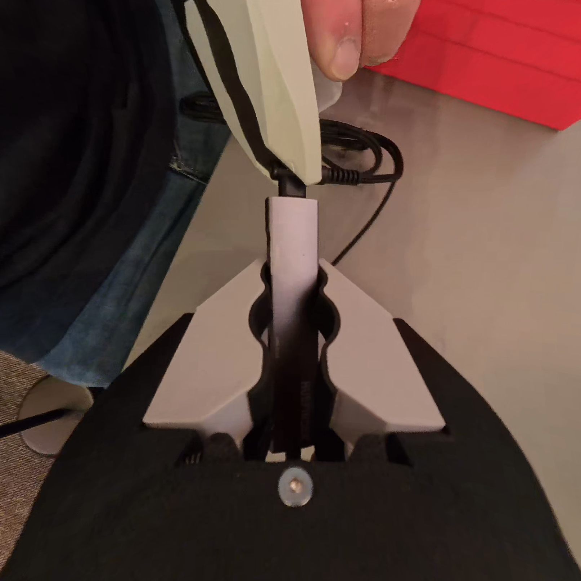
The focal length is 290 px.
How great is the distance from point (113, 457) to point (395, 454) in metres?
0.057

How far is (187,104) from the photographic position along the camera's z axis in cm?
27.1

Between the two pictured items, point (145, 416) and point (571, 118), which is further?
point (571, 118)

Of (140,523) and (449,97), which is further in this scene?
(449,97)

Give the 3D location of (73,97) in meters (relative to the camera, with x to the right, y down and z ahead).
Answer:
(-0.169, -0.151, 0.227)

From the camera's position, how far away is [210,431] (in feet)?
0.210

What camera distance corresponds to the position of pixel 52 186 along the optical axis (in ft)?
0.749

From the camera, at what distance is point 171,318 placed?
24.6 cm

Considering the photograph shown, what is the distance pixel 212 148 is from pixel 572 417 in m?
0.422

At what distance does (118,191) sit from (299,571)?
1.003ft

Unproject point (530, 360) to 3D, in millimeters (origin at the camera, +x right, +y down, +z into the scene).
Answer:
(204, 60, 245)

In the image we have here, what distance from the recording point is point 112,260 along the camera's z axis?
28.0cm

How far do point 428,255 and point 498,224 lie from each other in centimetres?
7.5

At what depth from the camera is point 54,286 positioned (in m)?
0.264

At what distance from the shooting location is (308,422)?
0.122m

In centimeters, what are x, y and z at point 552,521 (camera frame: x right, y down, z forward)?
(4.5, 3.9, 4.9)

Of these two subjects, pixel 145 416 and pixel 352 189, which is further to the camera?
pixel 352 189

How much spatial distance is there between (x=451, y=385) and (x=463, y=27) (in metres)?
0.289

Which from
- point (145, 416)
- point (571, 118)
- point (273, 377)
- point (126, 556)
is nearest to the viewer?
point (126, 556)

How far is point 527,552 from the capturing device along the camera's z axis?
0.150ft

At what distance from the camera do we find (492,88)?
26.2 cm

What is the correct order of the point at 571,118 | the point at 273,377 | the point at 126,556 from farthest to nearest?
the point at 571,118, the point at 273,377, the point at 126,556

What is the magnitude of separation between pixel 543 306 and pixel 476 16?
238 millimetres
